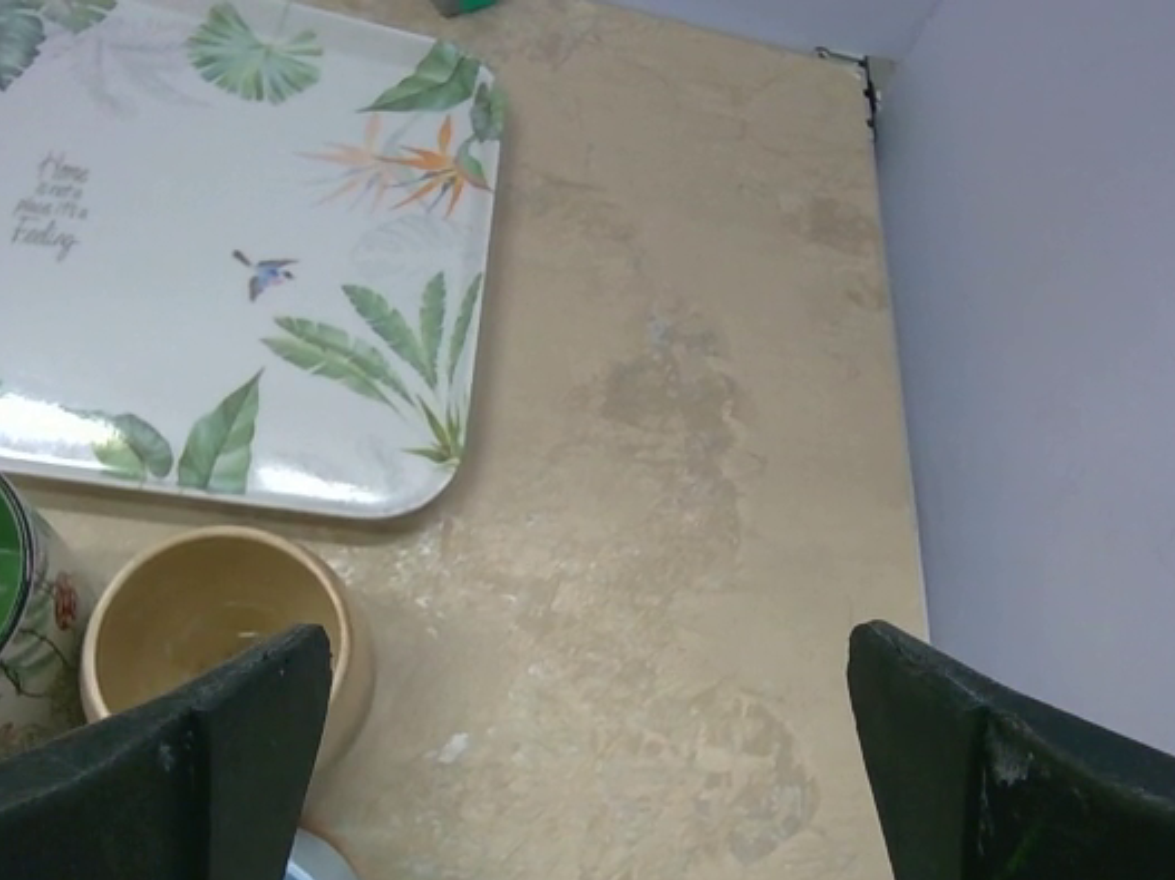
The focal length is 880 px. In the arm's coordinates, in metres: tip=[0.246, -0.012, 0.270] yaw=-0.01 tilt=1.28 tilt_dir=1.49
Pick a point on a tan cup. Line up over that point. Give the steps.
Tan cup: pixel (210, 591)
Going straight down, the gripper lands at: (460, 797)
Offset right in the image ≈ -0.103 m
Offset up in the image ≈ 0.065 m
Image right, in the arm's axes = (cos(yaw), sin(yaw)) = (cos(-0.01), sin(-0.01)) = (1.000, -0.010)
Image up, in the arm's axes = (-sin(yaw), cos(yaw)) = (0.010, 1.000)
Move = offset right * image right + offset up * image up = -0.103 * (1.000, -0.010) + 0.065 * (0.010, 1.000) = (-0.102, 0.066) m
New position = tip + move = (0.246, -0.012) + (-0.102, 0.066) = (0.144, 0.054) m
Distance to move = sqrt((-0.102)^2 + 0.066^2) = 0.121 m
Lined up to begin with (within 0.02 m)? 0.121 >= 0.02, so no
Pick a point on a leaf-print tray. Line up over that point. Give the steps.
Leaf-print tray: pixel (181, 235)
Going straight down, the gripper lands at: (460, 797)
Offset right in the image ≈ -0.157 m
Offset up in the image ≈ 0.269 m
Image right, in the arm's axes = (cos(yaw), sin(yaw)) = (cos(-0.01), sin(-0.01)) = (1.000, -0.010)
Image up, in the arm's axes = (-sin(yaw), cos(yaw)) = (0.010, 1.000)
Move = offset right * image right + offset up * image up = -0.157 * (1.000, -0.010) + 0.269 * (0.010, 1.000) = (-0.154, 0.271) m
New position = tip + move = (0.246, -0.012) + (-0.154, 0.271) = (0.092, 0.259) m
Distance to move = sqrt((-0.154)^2 + 0.271^2) = 0.312 m
Lined up to begin with (within 0.02 m)? 0.312 >= 0.02, so no
